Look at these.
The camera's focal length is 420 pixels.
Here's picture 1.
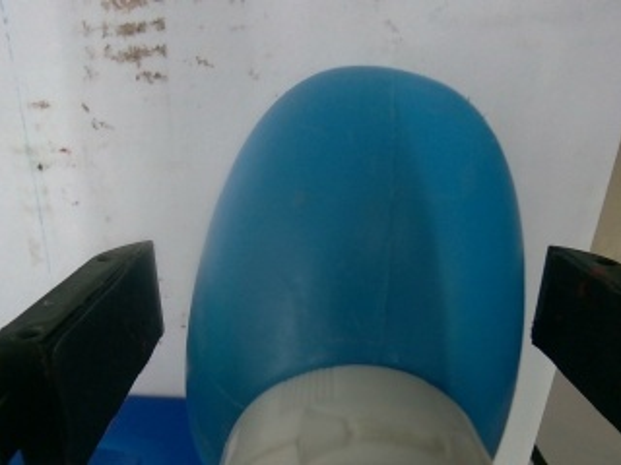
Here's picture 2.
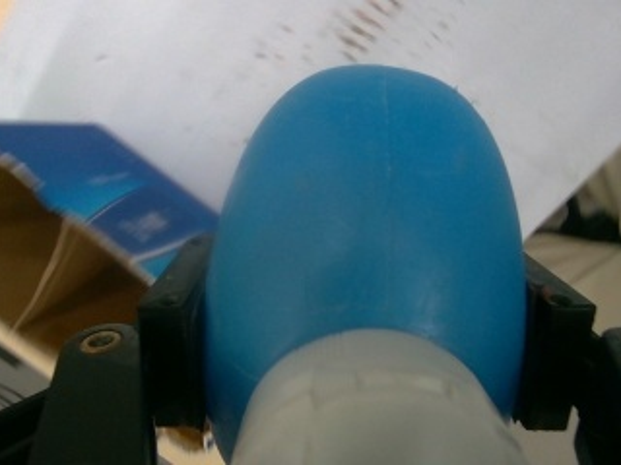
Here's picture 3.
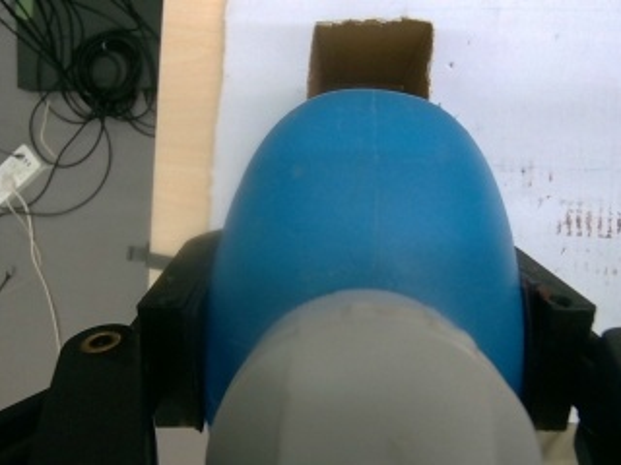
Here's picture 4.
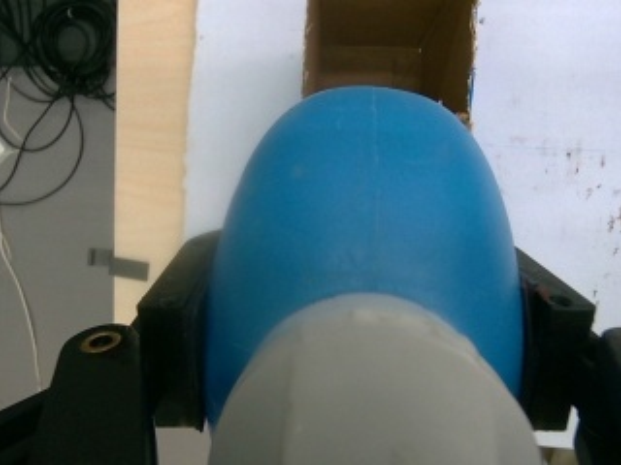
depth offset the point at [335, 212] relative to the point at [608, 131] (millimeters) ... -326
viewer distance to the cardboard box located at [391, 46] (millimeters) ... 396
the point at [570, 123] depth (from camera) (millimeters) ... 402
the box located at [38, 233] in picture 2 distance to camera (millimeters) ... 371
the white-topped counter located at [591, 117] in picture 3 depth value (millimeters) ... 488
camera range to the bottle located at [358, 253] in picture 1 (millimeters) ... 74
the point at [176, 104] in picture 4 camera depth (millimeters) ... 439
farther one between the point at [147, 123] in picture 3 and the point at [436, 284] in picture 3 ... point at [147, 123] in picture 3
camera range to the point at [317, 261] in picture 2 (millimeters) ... 71
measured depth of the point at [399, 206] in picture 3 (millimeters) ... 74
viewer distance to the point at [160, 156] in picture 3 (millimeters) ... 553
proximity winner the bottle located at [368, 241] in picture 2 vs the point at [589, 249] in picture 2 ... bottle located at [368, 241] in picture 2
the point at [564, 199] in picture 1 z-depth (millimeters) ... 221
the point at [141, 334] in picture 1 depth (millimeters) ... 88
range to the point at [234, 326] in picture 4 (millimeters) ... 74
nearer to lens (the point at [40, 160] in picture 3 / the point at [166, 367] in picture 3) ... point at [166, 367] in picture 3
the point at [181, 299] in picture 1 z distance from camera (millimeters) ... 240
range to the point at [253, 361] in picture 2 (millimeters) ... 70
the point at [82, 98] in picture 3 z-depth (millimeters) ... 1217
